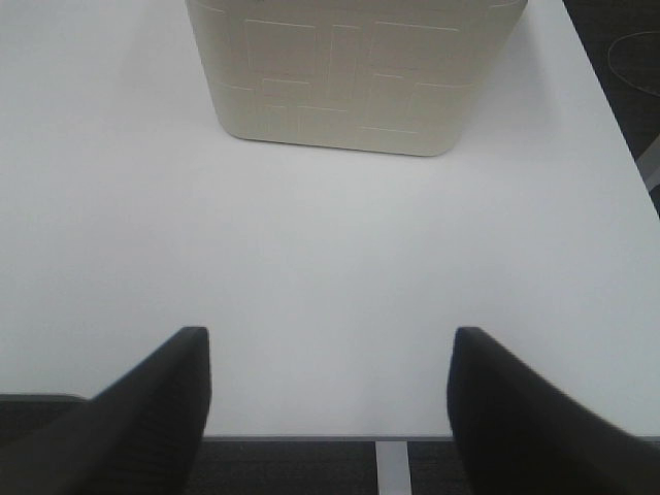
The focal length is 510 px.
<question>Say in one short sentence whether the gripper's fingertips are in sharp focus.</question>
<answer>No, the dark fingertips at the bottom look blurry.</answer>
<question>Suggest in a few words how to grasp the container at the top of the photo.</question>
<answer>Grip it by its rim or side wall.</answer>
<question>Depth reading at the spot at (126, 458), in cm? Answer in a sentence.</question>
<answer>In camera coordinates, the spot at (126, 458) has a depth of 7.3 cm.</answer>
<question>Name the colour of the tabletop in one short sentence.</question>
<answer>The tabletop is white.</answer>
